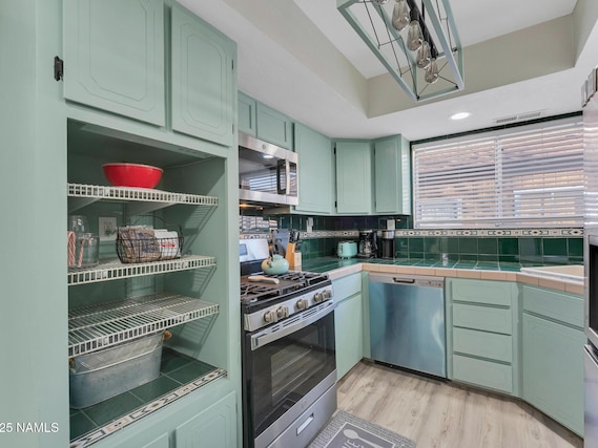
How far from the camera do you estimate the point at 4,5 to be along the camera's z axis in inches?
38.2

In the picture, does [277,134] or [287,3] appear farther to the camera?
[277,134]

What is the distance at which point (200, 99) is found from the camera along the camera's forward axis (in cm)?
117

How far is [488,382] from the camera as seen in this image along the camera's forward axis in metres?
2.00

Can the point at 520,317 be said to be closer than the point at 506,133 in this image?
Yes

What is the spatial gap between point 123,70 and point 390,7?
1472 millimetres

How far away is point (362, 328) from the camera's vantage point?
248 cm

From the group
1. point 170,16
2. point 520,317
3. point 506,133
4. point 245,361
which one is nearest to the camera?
point 170,16

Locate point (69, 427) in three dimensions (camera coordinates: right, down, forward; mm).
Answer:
(-680, 608, 882)

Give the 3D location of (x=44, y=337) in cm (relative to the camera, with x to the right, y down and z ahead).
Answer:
(-66, 30, 78)

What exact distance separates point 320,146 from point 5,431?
2461mm

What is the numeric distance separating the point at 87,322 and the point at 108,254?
14.7 inches

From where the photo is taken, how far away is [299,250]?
2.51 metres

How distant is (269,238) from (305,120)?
1.02 meters

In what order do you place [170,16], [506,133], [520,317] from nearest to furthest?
1. [170,16]
2. [520,317]
3. [506,133]

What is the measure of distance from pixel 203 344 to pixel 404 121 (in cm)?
221

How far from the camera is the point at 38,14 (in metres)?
0.78

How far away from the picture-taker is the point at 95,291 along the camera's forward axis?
130 centimetres

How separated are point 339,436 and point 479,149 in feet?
8.76

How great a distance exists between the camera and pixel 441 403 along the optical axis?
1.97 metres

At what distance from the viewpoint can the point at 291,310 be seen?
155 cm

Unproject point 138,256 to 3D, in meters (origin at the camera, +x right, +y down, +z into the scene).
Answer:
(-0.60, 0.12, 1.09)

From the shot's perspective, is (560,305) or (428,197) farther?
(428,197)
